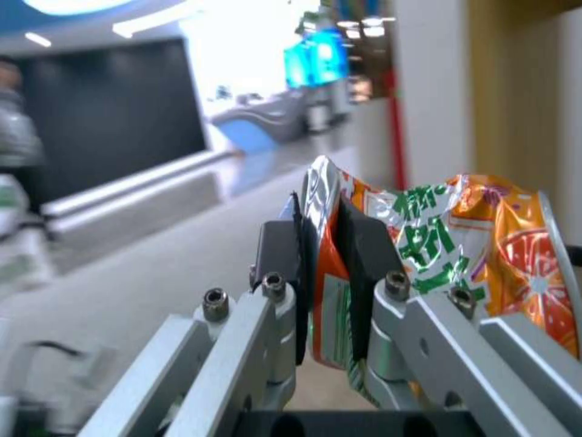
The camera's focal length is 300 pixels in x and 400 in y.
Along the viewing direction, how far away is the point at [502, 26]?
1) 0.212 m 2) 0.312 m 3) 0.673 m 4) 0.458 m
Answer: 4) 0.458 m
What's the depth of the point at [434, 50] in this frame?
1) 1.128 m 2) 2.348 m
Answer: 1) 1.128 m
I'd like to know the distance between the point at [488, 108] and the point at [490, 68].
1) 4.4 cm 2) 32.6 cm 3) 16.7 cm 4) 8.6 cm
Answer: 1) 4.4 cm
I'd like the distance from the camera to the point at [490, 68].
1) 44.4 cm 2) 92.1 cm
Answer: 1) 44.4 cm
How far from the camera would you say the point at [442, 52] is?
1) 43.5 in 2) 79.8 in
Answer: 1) 43.5 in
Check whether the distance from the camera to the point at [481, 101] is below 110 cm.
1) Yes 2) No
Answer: 1) Yes
